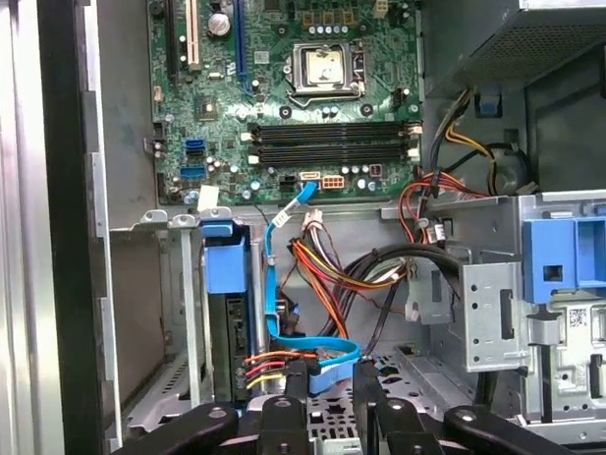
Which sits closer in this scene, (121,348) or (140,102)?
(121,348)

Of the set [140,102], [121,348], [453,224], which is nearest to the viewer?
[121,348]

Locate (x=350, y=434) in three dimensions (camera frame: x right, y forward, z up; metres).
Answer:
(0.027, 0.220, -0.119)

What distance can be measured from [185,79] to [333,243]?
206mm

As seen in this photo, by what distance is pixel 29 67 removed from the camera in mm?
371

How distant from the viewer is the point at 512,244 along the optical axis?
0.231m

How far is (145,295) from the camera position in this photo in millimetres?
326

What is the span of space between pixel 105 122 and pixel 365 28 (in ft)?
0.816

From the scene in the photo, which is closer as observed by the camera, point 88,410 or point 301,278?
point 88,410

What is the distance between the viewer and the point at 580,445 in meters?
0.223

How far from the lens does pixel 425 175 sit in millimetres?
344

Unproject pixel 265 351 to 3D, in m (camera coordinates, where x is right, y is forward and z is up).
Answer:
(-0.022, 0.230, -0.074)

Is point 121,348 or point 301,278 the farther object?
point 301,278

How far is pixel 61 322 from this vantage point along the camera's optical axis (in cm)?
19.9

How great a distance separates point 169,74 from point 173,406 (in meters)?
0.280

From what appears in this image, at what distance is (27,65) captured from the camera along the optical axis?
1.217ft

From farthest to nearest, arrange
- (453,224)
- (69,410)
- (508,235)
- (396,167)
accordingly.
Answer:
(396,167)
(453,224)
(508,235)
(69,410)

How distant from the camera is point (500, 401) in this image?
0.244m

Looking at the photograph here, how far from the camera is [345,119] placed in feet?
1.203

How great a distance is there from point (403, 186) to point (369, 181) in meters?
0.033

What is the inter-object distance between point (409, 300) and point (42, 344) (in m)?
0.349

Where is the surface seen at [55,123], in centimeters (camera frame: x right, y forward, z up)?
(-12.8, 19.9, 5.4)

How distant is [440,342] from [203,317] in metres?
0.227
